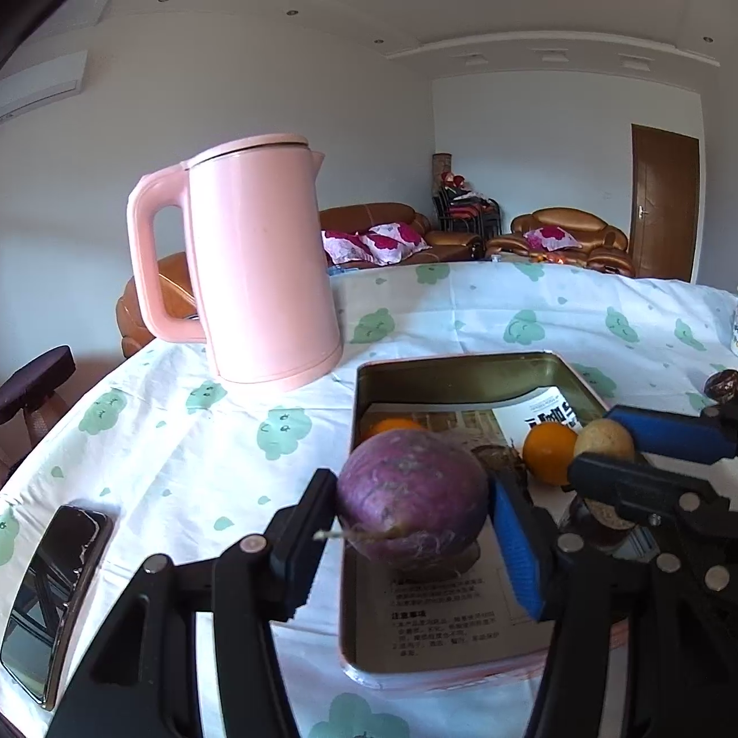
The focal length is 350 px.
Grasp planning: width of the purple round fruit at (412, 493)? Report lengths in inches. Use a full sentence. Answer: The physical width of the purple round fruit at (412, 493) comes out to 2 in.
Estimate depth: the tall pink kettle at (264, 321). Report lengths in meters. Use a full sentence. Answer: The tall pink kettle at (264, 321) appears at a camera distance of 0.28 m.
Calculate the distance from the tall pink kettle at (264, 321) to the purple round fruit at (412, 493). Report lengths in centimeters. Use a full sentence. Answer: distance from the tall pink kettle at (264, 321) to the purple round fruit at (412, 493) is roughly 24 cm
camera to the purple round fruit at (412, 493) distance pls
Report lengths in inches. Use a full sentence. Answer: Measured from the camera, the purple round fruit at (412, 493) is 4 in away.
